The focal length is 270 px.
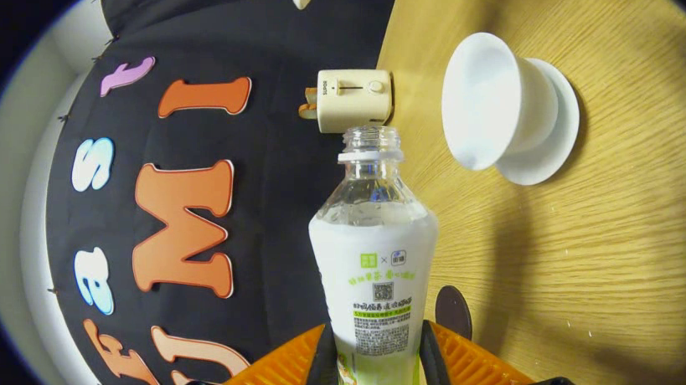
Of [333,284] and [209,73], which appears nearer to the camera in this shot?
[333,284]

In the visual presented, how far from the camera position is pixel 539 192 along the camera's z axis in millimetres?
128

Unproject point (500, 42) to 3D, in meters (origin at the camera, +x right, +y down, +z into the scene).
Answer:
(0.065, -0.077, 0.084)

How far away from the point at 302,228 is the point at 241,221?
14.1cm

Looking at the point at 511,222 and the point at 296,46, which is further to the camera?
the point at 296,46

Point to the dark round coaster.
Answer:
[452, 311]

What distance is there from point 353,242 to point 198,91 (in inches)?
30.65

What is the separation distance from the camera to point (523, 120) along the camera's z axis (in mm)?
87

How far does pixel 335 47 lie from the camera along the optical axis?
1.885 feet

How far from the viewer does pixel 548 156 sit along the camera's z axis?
105 millimetres

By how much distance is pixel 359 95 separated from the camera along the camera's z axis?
0.495 meters

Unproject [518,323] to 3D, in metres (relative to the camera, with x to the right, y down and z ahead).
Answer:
(0.113, 0.096, 0.127)

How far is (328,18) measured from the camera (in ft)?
1.689

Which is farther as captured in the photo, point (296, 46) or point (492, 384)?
point (296, 46)

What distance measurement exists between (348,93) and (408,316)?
0.485 m

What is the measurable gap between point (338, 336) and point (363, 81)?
512 mm

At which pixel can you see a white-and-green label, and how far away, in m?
(374, 278), 0.092 m

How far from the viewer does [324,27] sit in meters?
0.531

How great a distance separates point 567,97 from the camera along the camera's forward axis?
0.087 metres
